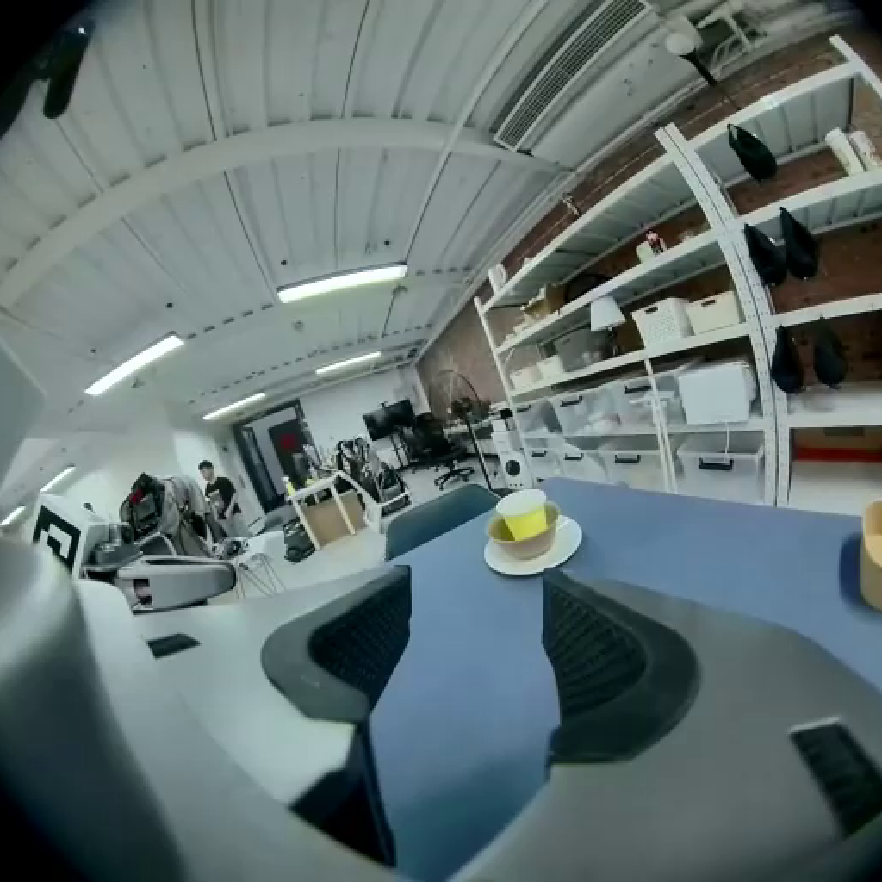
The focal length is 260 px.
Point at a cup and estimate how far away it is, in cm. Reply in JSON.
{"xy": [522, 512], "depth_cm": 35.8}
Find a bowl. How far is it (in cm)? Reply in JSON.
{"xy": [522, 550], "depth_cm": 34.0}
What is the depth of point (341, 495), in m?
3.023
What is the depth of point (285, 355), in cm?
368.7
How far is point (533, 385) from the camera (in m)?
2.103
